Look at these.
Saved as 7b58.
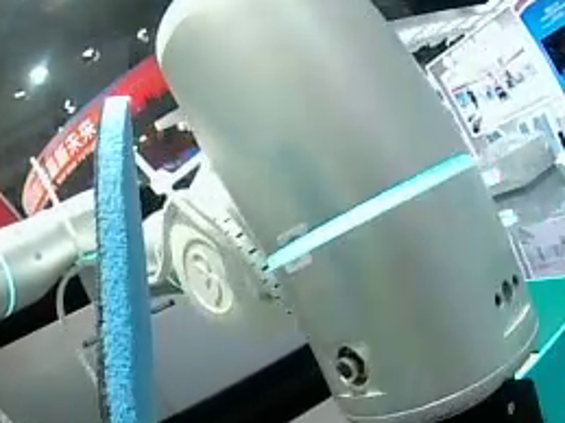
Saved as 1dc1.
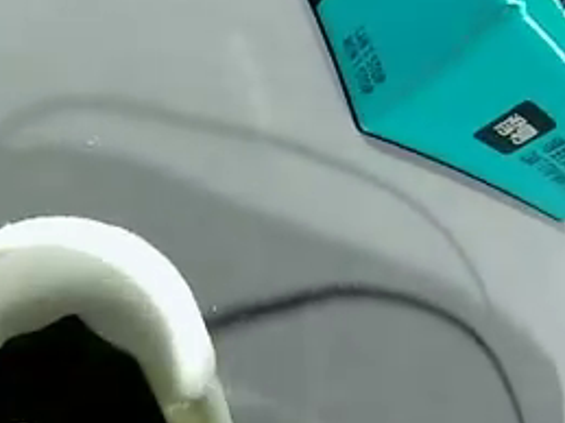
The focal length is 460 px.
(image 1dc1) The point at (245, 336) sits 0.20 m from the camera.
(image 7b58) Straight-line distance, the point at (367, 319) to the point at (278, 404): 2.71 m.
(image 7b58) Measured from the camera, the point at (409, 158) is 0.15 m away.
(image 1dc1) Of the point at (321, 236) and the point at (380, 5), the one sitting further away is the point at (380, 5).
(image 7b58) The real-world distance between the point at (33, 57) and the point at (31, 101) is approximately 0.80 m.
